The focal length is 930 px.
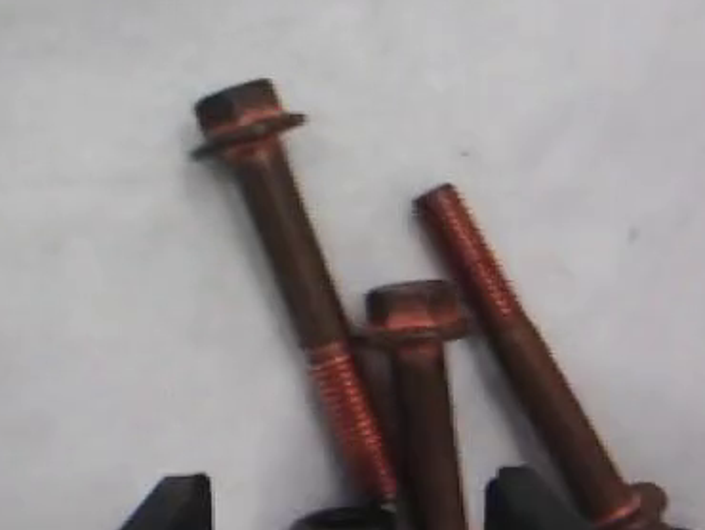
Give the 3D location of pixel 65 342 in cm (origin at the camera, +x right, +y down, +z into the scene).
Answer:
(-4.8, 1.3, 15.5)

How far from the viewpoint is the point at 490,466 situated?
175 millimetres

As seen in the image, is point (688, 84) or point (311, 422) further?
point (688, 84)

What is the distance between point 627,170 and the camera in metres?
0.184

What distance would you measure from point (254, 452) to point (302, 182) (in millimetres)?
48

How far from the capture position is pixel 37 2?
156 mm

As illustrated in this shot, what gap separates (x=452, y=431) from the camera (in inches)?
6.33

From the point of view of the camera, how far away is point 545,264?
0.586ft

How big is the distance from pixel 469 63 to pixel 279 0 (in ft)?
0.123

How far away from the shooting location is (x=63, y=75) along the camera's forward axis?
0.157m

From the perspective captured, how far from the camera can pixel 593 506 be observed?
0.167 meters

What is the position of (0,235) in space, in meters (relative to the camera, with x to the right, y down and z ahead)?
(-0.058, -0.005, 0.154)

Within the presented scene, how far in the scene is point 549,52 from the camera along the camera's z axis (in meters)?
0.180

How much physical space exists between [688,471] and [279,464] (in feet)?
0.267

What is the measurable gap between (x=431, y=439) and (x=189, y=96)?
72mm

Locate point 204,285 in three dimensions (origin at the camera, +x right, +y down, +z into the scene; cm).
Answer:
(-2.6, 0.3, 16.2)

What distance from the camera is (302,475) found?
0.541 ft

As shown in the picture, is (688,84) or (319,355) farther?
(688,84)

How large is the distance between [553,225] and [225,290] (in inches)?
2.51

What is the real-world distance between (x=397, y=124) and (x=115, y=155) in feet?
0.167
